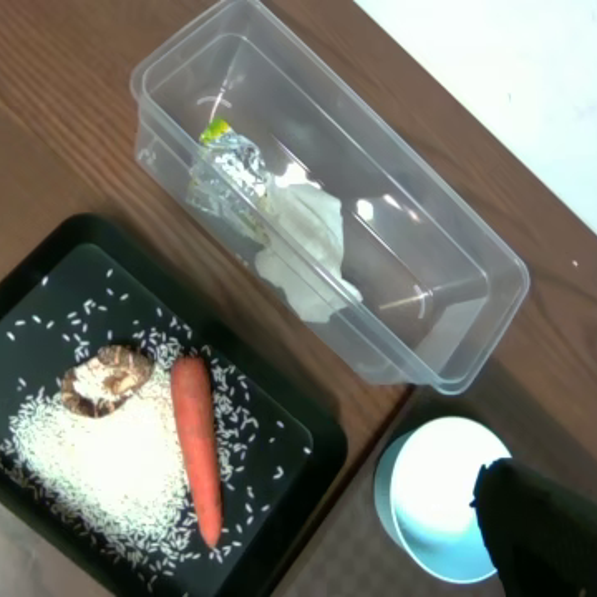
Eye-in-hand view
Operator: Identify the one nearer the gripper fingertips: the black tray near (90, 259) or the orange carrot near (193, 397).
Robot: The orange carrot.
